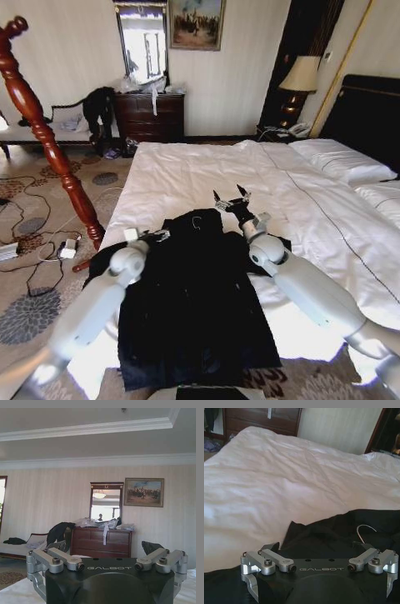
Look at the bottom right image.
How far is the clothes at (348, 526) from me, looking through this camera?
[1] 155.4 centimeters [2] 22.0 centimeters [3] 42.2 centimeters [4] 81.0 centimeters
3
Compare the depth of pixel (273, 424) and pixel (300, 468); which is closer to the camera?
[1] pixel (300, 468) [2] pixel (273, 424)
1
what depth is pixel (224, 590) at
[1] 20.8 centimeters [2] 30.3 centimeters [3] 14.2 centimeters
1
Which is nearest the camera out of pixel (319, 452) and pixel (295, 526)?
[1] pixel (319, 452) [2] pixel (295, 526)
2
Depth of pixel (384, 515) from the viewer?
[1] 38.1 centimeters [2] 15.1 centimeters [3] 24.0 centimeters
1
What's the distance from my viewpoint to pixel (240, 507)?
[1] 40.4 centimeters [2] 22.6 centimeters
1
